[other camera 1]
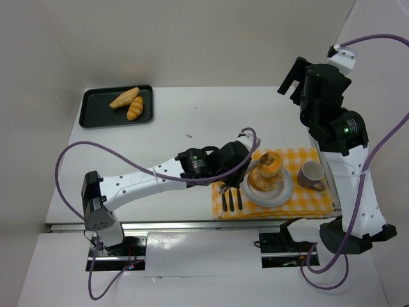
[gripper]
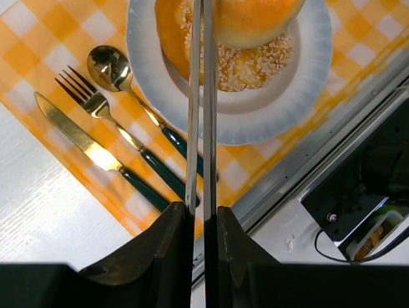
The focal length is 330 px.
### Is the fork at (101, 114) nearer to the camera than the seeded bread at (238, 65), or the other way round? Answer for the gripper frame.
seeded bread

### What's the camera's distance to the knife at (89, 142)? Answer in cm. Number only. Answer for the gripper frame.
34.0

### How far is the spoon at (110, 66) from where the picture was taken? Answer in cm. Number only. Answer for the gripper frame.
33.2

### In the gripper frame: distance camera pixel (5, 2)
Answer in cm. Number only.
32.9

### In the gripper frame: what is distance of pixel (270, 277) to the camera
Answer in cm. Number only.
3.2

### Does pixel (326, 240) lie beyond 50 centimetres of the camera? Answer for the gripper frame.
No.

